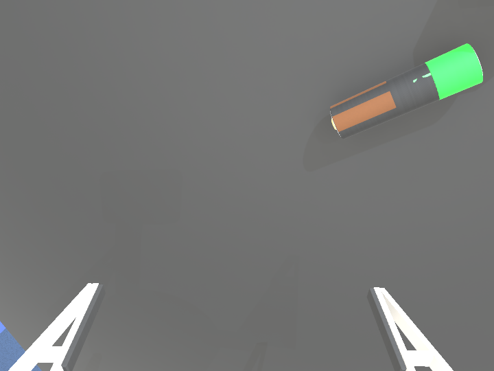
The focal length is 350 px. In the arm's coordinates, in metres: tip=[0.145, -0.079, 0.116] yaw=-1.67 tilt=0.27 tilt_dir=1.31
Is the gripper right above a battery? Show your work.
Battery: at (408, 91)
Where the gripper would land: (275, 193)
Offset right in the picture ≈ 0.046 m
Offset up in the picture ≈ 0.058 m
Picture right, in the arm's axes = (cos(yaw), sin(yaw)) = (cos(-1.67), sin(-1.67)) = (-0.099, -0.995)
Picture up, in the arm's axes = (-sin(yaw), cos(yaw)) = (0.995, -0.099)
Move = offset right × picture right + offset up × picture up = 0.046 × (-0.099, -0.995) + 0.058 × (0.995, -0.099) = (0.053, -0.052) m
Goal = tip + move = (0.145, -0.079) + (0.053, -0.052) = (0.198, -0.131) m
Length of the move = √(0.053² + (-0.052)²) = 0.074 m
Lined up (within 0.02 m)? 0.074 ≥ 0.02, so no
